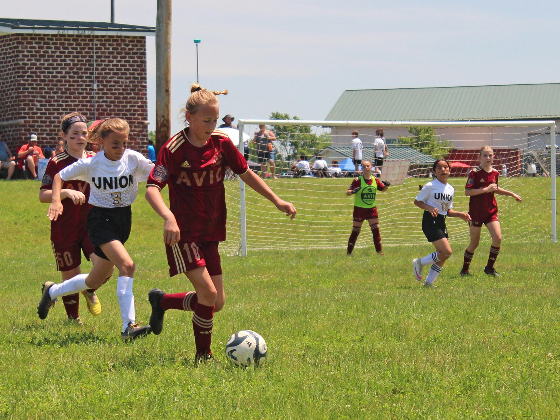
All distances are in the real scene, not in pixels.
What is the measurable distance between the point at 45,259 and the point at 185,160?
384 inches

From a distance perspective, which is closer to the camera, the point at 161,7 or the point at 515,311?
the point at 515,311

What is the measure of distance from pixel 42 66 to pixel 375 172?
42.7ft

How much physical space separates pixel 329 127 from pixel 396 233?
438cm

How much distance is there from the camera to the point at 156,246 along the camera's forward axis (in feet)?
58.1

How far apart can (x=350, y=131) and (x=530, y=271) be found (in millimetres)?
16868

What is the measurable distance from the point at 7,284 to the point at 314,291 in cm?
461

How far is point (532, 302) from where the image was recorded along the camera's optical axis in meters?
7.71

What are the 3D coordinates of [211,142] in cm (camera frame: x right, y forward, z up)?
(-53, 537, 52)

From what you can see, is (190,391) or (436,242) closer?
(190,391)

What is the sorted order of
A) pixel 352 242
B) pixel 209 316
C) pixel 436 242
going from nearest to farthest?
pixel 209 316
pixel 436 242
pixel 352 242

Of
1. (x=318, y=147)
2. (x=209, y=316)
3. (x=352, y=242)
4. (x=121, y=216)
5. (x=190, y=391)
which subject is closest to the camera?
(x=190, y=391)

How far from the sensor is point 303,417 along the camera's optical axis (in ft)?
13.3

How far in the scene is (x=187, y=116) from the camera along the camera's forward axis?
5233 mm

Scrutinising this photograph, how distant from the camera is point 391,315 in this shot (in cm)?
701

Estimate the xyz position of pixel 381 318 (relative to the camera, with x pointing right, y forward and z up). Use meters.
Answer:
(1.00, 6.90, -1.06)

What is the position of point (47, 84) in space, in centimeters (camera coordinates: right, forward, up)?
(-826, 2484, 444)

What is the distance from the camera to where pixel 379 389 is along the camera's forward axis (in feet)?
14.9

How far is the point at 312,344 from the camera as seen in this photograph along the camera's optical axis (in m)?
5.79

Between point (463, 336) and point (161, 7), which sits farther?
point (161, 7)

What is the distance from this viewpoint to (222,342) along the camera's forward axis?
605 cm

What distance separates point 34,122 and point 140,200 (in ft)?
21.0

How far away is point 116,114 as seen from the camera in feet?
83.5
